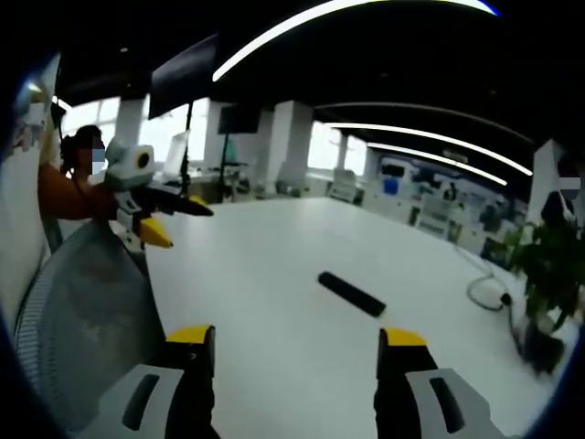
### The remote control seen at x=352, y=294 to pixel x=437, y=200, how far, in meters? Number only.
2.63

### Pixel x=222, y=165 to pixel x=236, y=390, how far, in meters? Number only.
2.04

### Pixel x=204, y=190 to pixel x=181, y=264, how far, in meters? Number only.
1.76

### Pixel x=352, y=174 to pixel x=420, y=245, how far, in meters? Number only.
3.10

